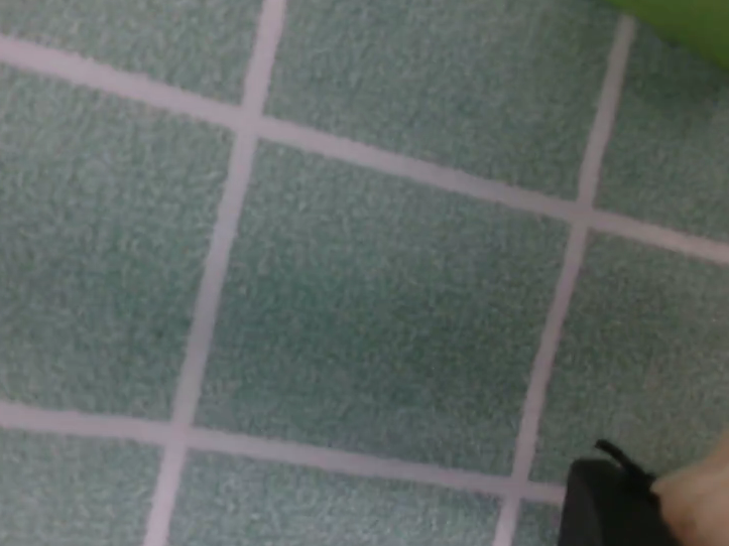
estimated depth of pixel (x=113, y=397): 107 millimeters.
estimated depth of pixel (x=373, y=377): 118 millimeters.
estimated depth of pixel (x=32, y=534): 105 millimeters.
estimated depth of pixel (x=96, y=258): 106 millimeters.
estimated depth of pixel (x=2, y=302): 103 millimeters.
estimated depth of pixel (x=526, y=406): 126 millimeters.
